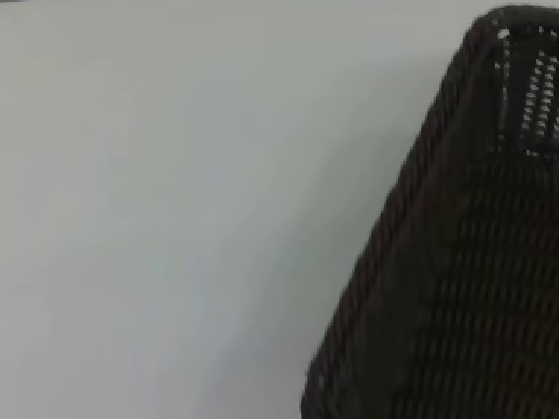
Operator: I want to know how far pixel (155, 217) is from the camera. Tell me briefly.
Robot: Pixel (155, 217) has a depth from the camera of 58.9cm.
Operator: What's the camera depth reading for pixel (140, 243)? Answer in a sentence.
Robot: From where the picture was taken, pixel (140, 243) is about 57.9cm away.
Operator: How much distance separates the camera from pixel (476, 64)? Tell me briefly.
Robot: From the lens, pixel (476, 64) is about 53.2cm away.
Operator: If I drew a straight line from pixel (117, 269) to pixel (140, 243), how long would it be? Answer in a sentence.
Robot: A straight line from pixel (117, 269) to pixel (140, 243) would be 2.2cm long.
Operator: Quick one: depth of pixel (44, 325)? Tell me briefly.
Robot: Looking through the camera, pixel (44, 325) is about 54.7cm away.
Operator: Tell me the distance between the camera and pixel (181, 311). Tell me briefly.
Robot: Pixel (181, 311) appears at a camera distance of 54.9cm.
Operator: What's the distance between pixel (547, 84) and pixel (181, 311)? Tell me briefly.
Robot: Measured point to point, pixel (547, 84) and pixel (181, 311) are 26.0cm apart.
